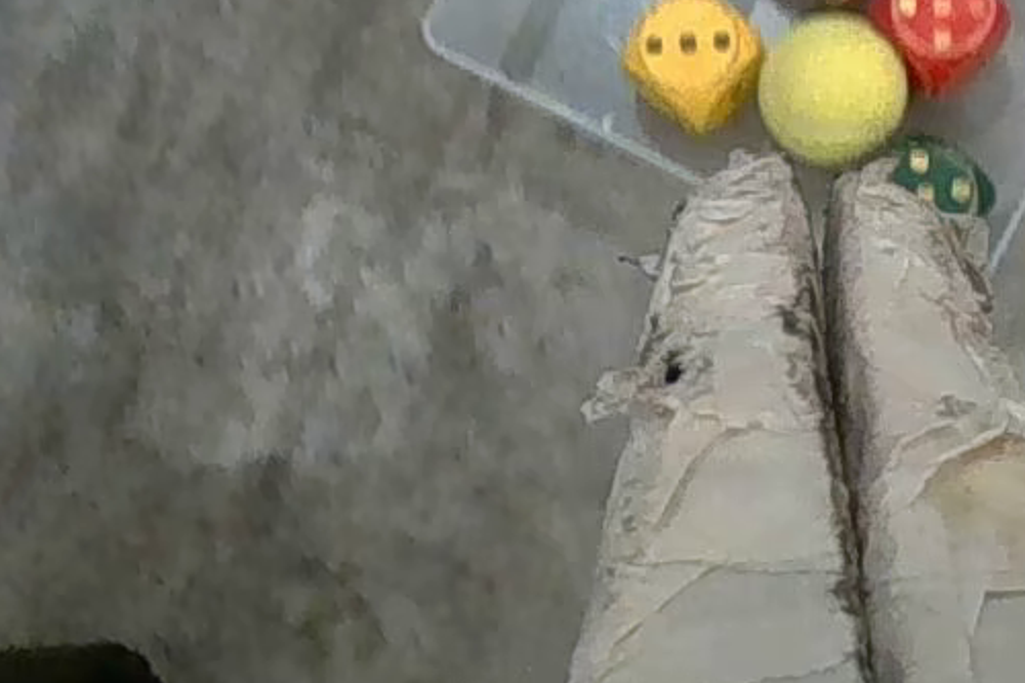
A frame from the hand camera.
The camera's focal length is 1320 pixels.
**Question:** What is the position of the tennis ball expressed in the camera frame? Axes: x right, y down, z forward. Answer in inches.
**Answer:** (2.3, -3.7, 22.3)

